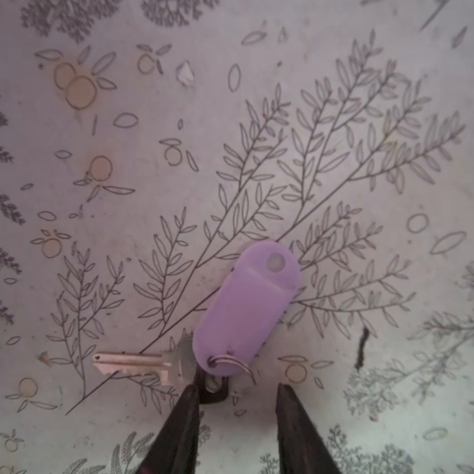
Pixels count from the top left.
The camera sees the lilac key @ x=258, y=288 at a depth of 91 millimeters.
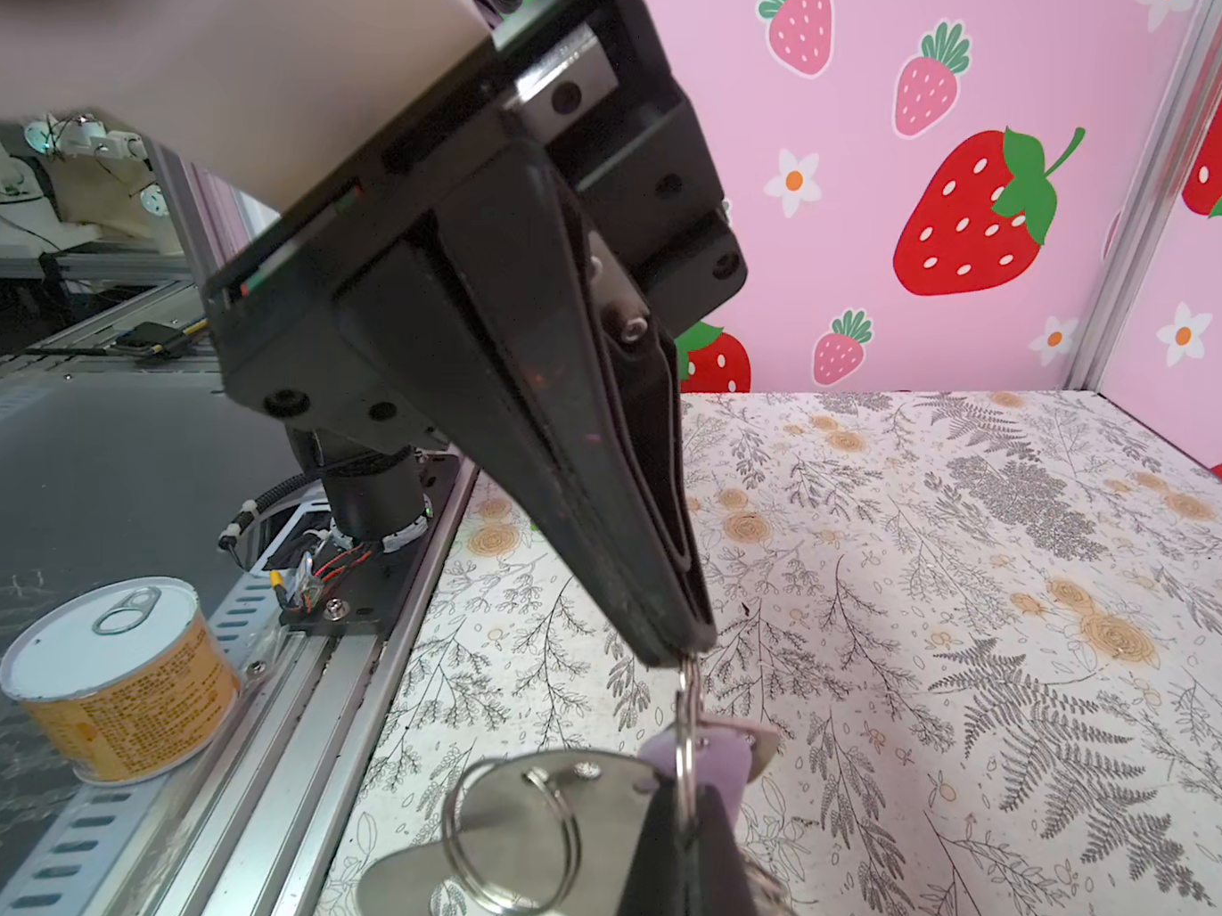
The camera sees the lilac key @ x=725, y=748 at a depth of 98 millimeters.
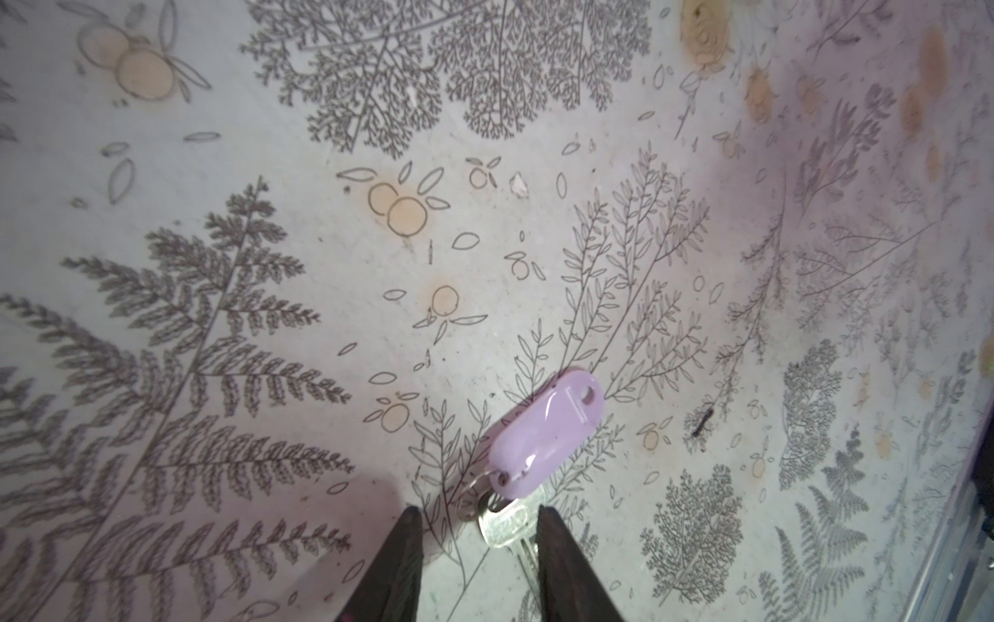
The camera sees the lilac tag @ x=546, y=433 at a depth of 112 millimeters.
